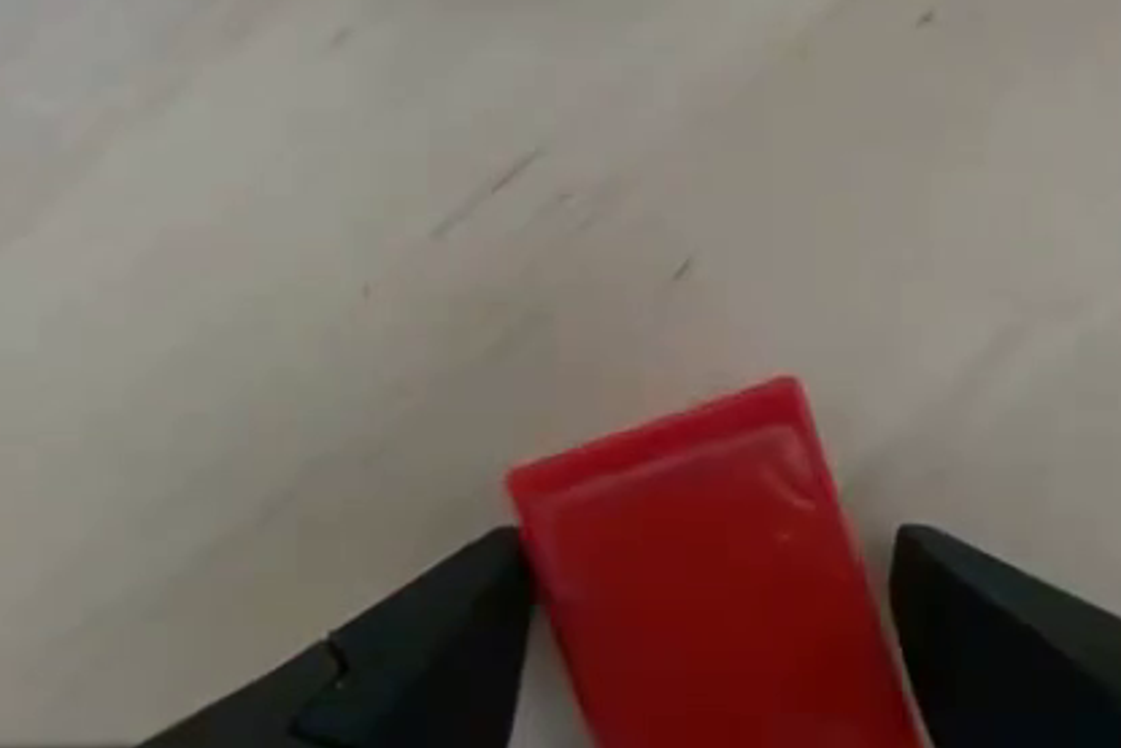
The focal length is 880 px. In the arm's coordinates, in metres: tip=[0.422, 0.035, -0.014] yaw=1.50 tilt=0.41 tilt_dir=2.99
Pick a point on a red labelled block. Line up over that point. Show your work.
Red labelled block: at (700, 573)
Where the gripper would land: (722, 565)
Offset right in the image ≈ -0.004 m
Offset up in the image ≈ 0.002 m
Image right, in the arm's axes = (cos(yaw), sin(yaw)) = (cos(1.50), sin(1.50)) = (0.071, 0.997)
Image up, in the arm's axes = (-sin(yaw), cos(yaw)) = (-0.997, 0.071)
Move = offset right × image right + offset up × image up = -0.004 × (0.071, 0.997) + 0.002 × (-0.997, 0.071) = (-0.002, -0.004) m
Goal = tip + move = (0.422, 0.035) + (-0.002, -0.004) = (0.420, 0.031) m
Distance to move = √((-0.002)² + (-0.004)²) = 0.004 m
Lined up already (within 0.02 m)? 0.004 < 0.02, so yes
